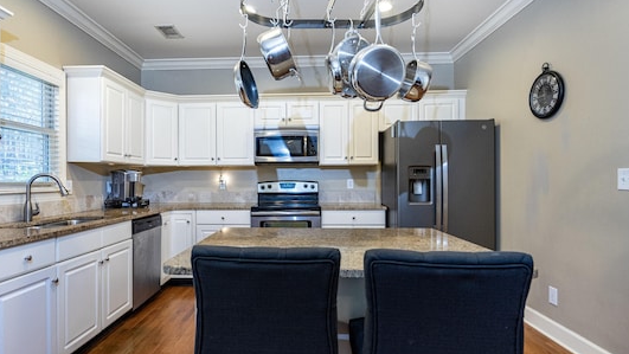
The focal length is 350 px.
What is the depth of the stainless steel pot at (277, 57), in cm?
169.1
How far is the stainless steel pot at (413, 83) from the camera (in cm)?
189.1
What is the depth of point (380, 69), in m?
1.50
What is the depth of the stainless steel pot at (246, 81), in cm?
184.9
